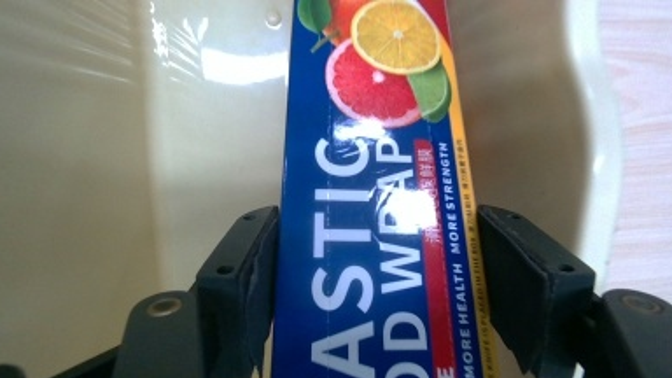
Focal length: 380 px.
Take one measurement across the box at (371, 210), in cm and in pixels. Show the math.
Real size ≈ 4.4 cm
Opposite edges: (282, 210), (473, 210)
Apparent size = 473 - 282 = 191 px
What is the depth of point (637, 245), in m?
0.28
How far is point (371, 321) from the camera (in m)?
0.08
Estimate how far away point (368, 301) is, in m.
0.08
